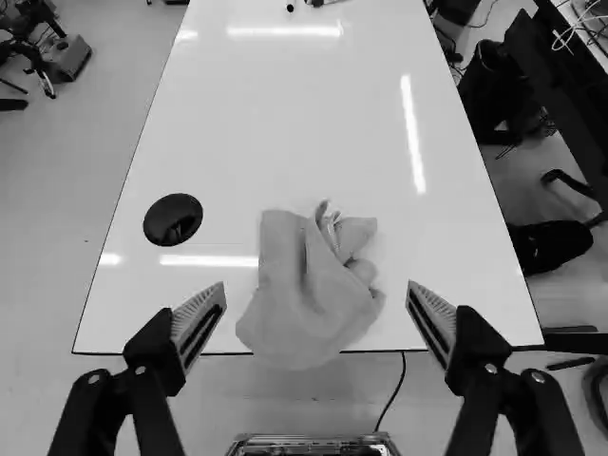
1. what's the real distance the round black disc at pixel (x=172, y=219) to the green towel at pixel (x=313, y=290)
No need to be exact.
Around 244 mm.
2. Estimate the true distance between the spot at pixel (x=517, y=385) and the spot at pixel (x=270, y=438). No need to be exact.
I get 1035 mm.
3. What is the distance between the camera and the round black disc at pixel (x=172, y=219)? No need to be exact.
Somewhere near 340 mm.
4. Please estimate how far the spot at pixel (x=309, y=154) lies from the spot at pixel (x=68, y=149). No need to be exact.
Roughly 1905 mm.
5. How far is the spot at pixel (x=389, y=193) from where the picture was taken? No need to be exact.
Its depth is about 356 mm.
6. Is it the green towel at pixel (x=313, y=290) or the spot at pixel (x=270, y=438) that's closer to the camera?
The green towel at pixel (x=313, y=290), I think.
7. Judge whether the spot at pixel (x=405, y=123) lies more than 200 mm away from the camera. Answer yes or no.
yes
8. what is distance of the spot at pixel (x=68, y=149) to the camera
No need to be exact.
Depth: 1396 mm.
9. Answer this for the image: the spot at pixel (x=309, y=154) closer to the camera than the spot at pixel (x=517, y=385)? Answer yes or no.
no
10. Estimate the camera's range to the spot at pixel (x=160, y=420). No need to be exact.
Estimated at 84 mm.
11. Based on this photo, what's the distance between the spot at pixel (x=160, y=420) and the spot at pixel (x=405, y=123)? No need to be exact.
Somewhere around 482 mm.
